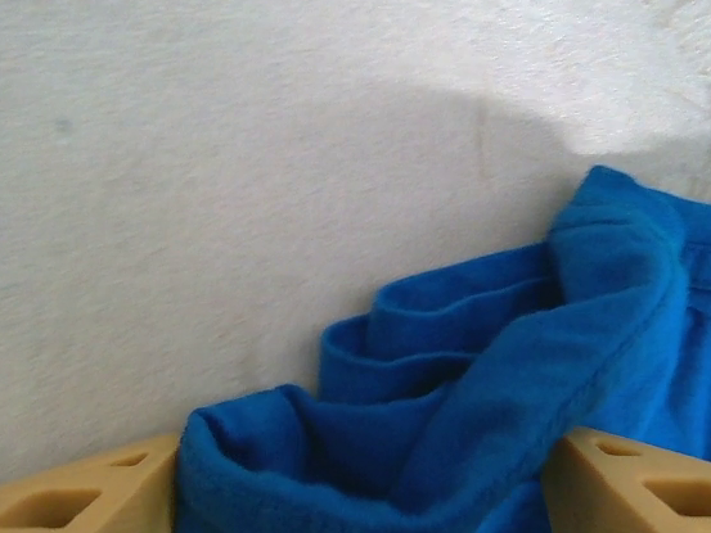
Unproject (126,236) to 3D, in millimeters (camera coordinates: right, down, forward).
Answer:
(-40, -5, 88)

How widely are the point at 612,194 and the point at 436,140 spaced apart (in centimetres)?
4.4

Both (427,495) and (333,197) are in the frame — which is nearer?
(427,495)

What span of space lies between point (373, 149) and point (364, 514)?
72 mm

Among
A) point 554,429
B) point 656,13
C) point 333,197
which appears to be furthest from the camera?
point 656,13

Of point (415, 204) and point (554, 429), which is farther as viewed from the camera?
point (415, 204)

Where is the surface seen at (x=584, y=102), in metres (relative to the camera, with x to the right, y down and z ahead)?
(0.063, -0.046, 0.137)

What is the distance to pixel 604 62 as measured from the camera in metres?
0.14

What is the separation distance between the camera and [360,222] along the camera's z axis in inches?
4.27

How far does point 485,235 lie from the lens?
0.410 feet

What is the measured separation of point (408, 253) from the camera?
115mm

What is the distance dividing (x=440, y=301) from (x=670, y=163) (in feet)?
0.34

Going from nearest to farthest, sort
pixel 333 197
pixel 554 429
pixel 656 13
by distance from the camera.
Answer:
pixel 554 429 → pixel 333 197 → pixel 656 13

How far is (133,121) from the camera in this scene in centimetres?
8.7

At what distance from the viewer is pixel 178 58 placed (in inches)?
3.51

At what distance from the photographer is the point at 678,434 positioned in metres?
0.14

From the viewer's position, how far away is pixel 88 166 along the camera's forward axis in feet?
0.28

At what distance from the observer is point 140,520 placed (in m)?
0.07

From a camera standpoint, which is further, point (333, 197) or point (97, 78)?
point (333, 197)

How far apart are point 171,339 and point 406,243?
0.05m

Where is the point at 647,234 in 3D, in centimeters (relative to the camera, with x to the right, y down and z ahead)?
(5.5, -0.6, 9.3)

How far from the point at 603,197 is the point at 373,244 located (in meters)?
0.06
